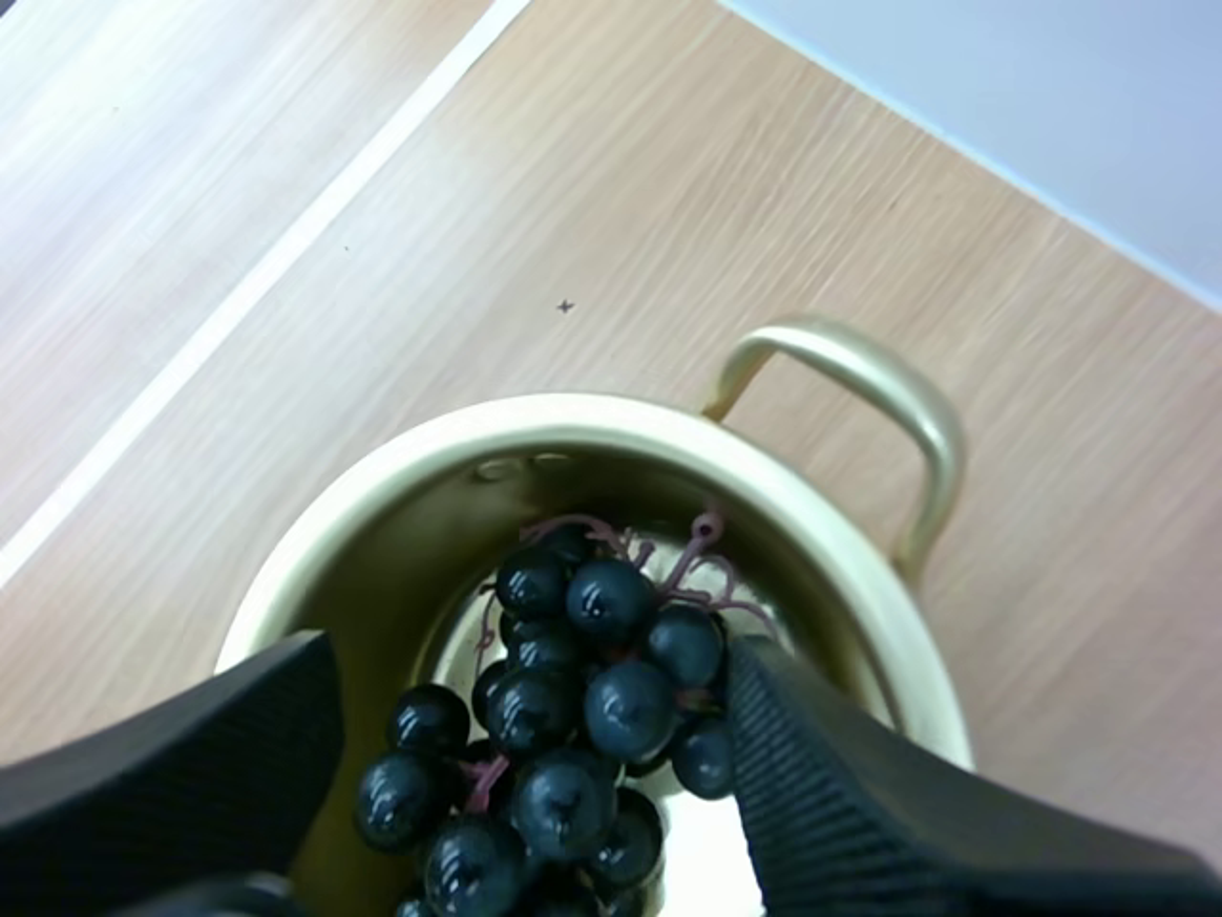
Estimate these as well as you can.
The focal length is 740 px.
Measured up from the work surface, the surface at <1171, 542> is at 0.0 inches.
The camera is 8.7 inches above the work surface.
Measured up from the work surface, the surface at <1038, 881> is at 6.3 inches.
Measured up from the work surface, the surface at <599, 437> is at 2.8 inches.
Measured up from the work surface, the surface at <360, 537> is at 2.6 inches.
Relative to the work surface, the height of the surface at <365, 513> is 2.8 inches.
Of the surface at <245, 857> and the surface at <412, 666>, the surface at <412, 666> is lower.
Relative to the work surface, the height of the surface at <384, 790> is 3.0 inches.
